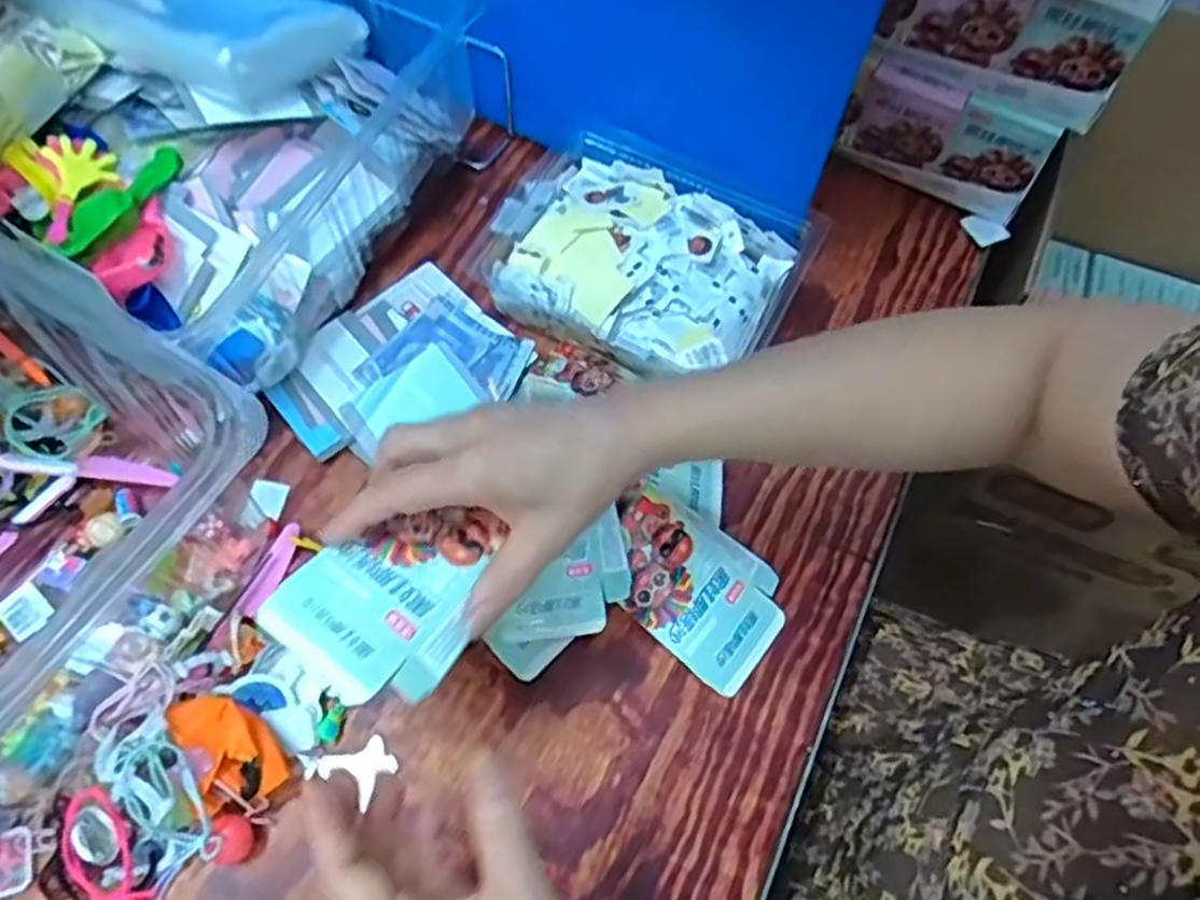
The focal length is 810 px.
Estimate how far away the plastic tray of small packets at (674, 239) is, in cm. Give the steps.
Opposite edges: (505, 199), (780, 319)
True size: about 21.8 cm
Apparent size = sqrt((780 - 505)^2 + (319 - 199)^2) = 300 px
Distance from the camera = focal length * true size / apparent size = 810 * 21.8 / 300 = 58.9 cm
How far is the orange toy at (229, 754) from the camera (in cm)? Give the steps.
Opposite edges: (203, 694), (258, 809)
True size: about 7.0 cm
Apparent size = sqrt((258 - 203)^2 + (809 - 694)^2) = 127 px
Distance from the camera = focal length * true size / apparent size = 810 * 7.0 / 127 = 44.6 cm
